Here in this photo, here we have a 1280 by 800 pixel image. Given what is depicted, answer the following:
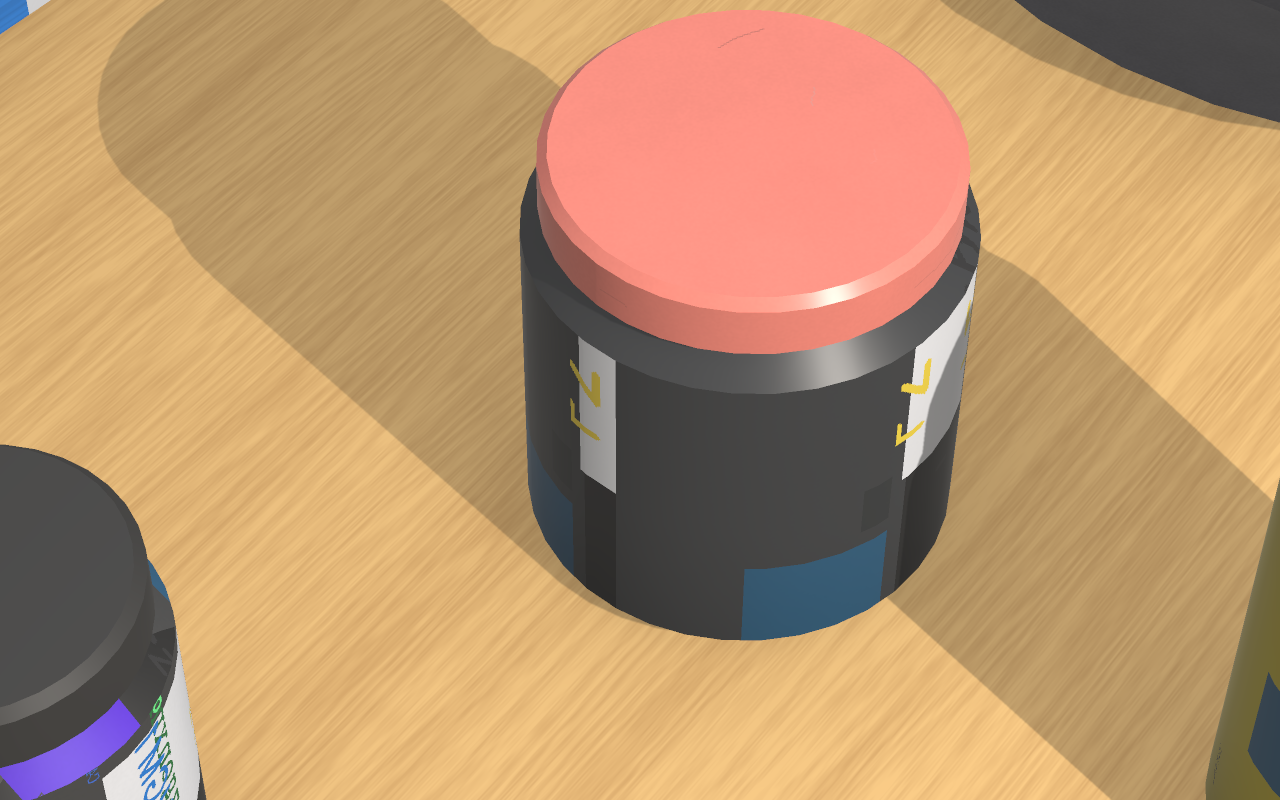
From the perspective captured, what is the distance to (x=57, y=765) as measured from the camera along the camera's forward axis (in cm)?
50.3

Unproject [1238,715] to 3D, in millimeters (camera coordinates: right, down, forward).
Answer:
(110, 58, 566)

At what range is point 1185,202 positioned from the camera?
0.715m

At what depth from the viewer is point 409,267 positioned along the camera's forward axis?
700 mm

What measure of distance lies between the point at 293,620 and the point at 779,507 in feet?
0.358

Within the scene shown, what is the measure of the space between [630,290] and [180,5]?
24.0cm

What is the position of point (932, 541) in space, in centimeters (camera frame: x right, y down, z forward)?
(6.0, 2.9, 63.7)

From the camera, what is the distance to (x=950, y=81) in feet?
2.435

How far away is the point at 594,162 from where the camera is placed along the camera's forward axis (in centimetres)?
57.8

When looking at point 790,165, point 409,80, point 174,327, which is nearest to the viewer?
point 790,165

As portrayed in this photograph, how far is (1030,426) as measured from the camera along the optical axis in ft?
2.195

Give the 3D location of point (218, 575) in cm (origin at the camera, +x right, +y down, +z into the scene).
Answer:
(-8.8, 3.6, 64.1)

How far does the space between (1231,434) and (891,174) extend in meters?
0.132

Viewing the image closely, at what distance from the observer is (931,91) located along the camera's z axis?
59.1 centimetres

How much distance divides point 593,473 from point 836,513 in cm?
4.8

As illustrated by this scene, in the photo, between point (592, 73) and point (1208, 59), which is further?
point (1208, 59)

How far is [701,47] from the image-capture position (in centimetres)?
60.0

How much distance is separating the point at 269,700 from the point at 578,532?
71 millimetres

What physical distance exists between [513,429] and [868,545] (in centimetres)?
9.5

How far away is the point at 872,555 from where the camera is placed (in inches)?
24.19

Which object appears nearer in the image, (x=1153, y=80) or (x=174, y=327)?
(x=174, y=327)

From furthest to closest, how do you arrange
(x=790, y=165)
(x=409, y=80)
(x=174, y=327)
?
1. (x=409, y=80)
2. (x=174, y=327)
3. (x=790, y=165)
